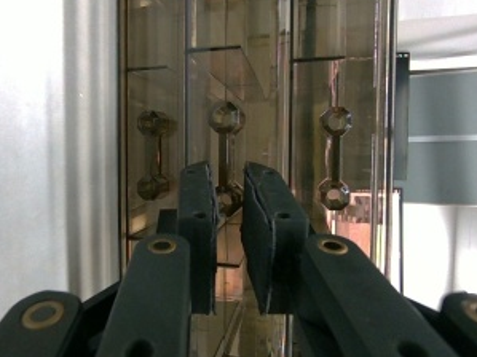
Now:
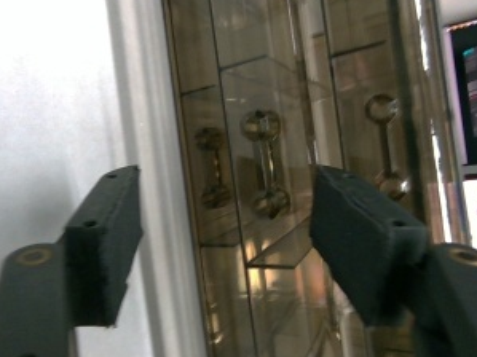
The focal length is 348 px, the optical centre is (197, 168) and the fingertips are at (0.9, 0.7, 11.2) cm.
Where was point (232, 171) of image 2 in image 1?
[181, 162]
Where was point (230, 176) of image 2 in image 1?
[175, 166]
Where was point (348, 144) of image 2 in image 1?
[301, 149]
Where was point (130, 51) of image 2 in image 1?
[78, 7]
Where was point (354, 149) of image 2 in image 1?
[309, 155]
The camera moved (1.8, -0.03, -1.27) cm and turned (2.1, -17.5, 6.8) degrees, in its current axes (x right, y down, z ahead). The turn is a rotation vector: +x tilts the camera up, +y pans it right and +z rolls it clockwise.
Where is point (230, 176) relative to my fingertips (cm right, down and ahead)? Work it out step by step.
In image 1: (175, 166)
Lens distortion: small
Without the rotation = (175, 166) rotated by (-2.1, 17.5, -6.8) degrees = (283, 175)
Disparity in x = 283 − 230 = 53 px
Pixels from centre = 283 − 197 = 86 px
Depth = (focal length × move right − pixels from centre × move ahead) / disparity = (348 × 1.8 − 86 × (-1.27)) / 53 = (626.4 − (-109.22)) / 53 = 735.62 / 53 = 13.9 cm
Right of the camera = (x − centre x) × depth / focal length = (230 − 197) × 13.9 / 348 = 1.3 cm
Down from the camera = (y − centre y) × depth / focal length = (176 − 168) × 13.9 / 348 = 0.3 cm
Offset = (right, down, depth) − fingertips = (1.3, 0.3, 13.9) − (0.9, 0.7, 11.2) = (0.4, -0.4, 2.7) cm
Between the fingers? no
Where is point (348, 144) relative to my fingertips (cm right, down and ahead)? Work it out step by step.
In image 1: (301, 149)
Lens distortion: small
Without the rotation = (301, 149) rotated by (-2.1, 17.5, -6.8) degrees = (429, 139)
Disparity in x = 429 − 348 = 81 px
Pixels from centre = 429 − 197 = 232 px
Depth = (focal length × move right − pixels from centre × move ahead) / disparity = (348 × 1.8 − 232 × (-1.27)) / 81 = (626.4 − (-294.64)) / 81 = 921.04 / 81 = 11.4 cm
Right of the camera = (x − centre x) × depth / focal length = (348 − 197) × 11.4 / 348 = 4.9 cm
Down from the camera = (y − centre y) × depth / focal length = (144 − 168) × 11.4 / 348 = -0.8 cm
Offset = (right, down, depth) − fingertips = (4.9, -0.8, 11.4) − (0.9, 0.7, 11.2) = (4.0, -1.5, 0.2) cm
Between the fingers? maybe
